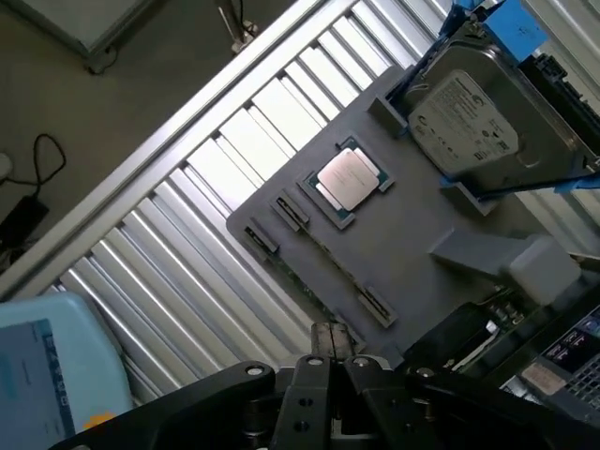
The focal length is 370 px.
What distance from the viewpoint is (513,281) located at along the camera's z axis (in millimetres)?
195

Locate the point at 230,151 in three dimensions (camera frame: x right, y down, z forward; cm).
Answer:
(-6.3, -7.1, 33.5)

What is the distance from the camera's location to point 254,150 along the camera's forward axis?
332 millimetres

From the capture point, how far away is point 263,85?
0.332 m

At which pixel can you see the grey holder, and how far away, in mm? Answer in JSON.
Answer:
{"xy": [421, 217], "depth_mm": 323}

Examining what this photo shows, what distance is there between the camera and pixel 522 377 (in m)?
0.308

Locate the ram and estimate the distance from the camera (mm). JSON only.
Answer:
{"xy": [337, 261], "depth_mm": 322}

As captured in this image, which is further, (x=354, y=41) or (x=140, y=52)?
(x=140, y=52)

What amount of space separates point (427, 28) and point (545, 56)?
0.596 ft

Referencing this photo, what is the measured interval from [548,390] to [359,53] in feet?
1.037

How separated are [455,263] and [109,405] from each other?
30.2 centimetres

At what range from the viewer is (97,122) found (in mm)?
1185

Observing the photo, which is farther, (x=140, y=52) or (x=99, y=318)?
(x=140, y=52)

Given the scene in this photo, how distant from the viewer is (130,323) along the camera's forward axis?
13.40 inches

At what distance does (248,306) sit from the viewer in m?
0.338

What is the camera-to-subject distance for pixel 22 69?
118.9cm

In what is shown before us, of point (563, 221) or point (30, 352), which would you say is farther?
point (563, 221)

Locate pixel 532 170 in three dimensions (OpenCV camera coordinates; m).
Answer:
(0.137, -0.035, 0.214)

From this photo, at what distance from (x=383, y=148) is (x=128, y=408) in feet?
1.019
